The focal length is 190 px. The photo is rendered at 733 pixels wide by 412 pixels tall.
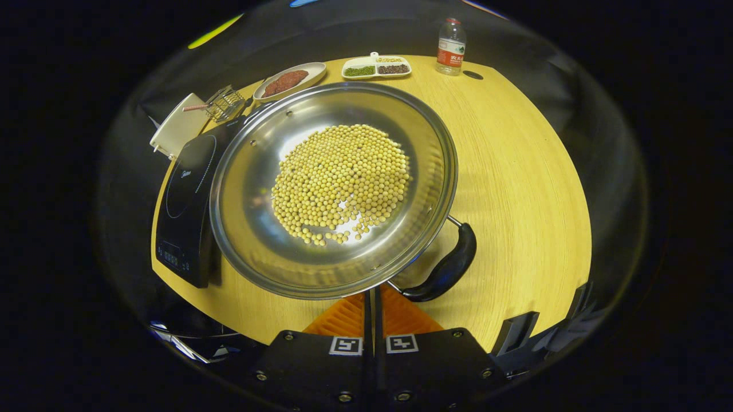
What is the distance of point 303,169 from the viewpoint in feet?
0.682

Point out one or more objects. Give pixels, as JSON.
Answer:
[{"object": "desk", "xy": [527, 171]}, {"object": "pot", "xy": [257, 240]}, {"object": "cooktop", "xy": [185, 194]}]

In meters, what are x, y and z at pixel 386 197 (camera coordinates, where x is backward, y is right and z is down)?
(-0.180, 0.019, -0.015)

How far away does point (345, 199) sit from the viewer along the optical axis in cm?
18.9

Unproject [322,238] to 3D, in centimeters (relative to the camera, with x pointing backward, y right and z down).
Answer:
(-18.2, -4.6, 3.3)

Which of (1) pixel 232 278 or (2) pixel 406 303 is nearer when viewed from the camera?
(2) pixel 406 303

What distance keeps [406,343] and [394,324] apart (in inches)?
0.93

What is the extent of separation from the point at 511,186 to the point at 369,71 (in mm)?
396

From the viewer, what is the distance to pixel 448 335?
61 mm

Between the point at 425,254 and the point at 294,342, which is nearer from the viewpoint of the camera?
the point at 294,342

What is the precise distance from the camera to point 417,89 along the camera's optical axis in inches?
11.03

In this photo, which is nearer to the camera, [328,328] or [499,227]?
[328,328]

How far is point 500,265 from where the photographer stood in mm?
165

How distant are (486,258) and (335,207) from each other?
18.3 cm

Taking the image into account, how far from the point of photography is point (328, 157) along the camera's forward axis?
206 mm

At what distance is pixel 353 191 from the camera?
0.190 meters

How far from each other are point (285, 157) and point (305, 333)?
0.743 feet

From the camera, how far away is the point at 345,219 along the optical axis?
0.185m
